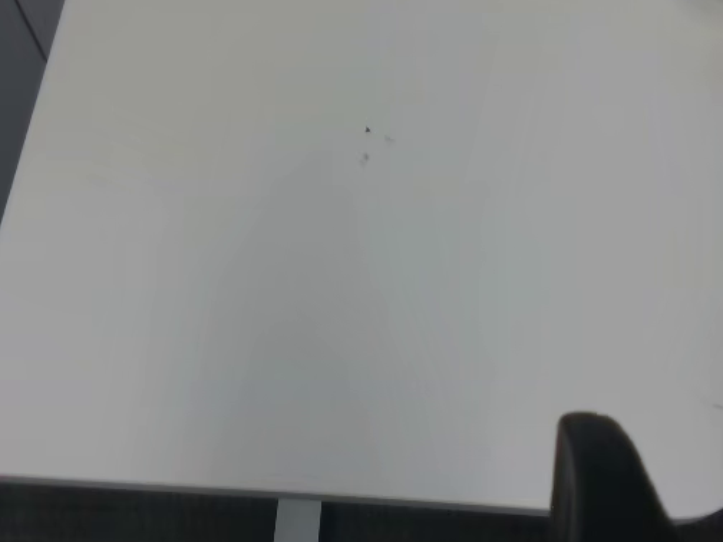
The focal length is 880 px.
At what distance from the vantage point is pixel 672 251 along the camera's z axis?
0.517 meters

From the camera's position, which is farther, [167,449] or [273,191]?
[273,191]

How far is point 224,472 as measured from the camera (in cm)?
46.8

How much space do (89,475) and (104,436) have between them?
2.1 cm

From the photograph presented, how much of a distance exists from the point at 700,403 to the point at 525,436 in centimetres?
9.7

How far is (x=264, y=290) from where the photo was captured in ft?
1.688

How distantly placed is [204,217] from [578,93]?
0.252 meters

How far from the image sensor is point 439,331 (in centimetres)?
49.9

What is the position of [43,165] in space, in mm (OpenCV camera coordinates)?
(-199, -66, 558)

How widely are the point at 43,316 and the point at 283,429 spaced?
156 millimetres

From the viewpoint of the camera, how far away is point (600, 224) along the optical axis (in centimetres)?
52.7

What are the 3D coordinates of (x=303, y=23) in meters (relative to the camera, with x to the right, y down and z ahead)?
(-0.040, -0.169, 0.604)

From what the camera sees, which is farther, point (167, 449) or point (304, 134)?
point (304, 134)

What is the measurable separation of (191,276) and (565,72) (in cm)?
27.6

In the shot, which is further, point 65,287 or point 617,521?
point 65,287

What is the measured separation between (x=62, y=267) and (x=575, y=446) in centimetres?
45.7

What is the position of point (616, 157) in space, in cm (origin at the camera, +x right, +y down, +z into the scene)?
(15.9, -7.1, 54.8)

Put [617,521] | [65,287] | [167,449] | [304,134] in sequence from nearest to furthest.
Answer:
[617,521] < [167,449] < [65,287] < [304,134]

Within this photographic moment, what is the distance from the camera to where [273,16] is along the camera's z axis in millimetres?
607

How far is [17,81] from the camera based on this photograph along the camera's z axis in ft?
3.434

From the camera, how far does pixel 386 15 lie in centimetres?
60.5

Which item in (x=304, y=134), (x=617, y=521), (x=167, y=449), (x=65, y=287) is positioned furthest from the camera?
(x=304, y=134)

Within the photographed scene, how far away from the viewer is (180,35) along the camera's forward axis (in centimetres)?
60.2
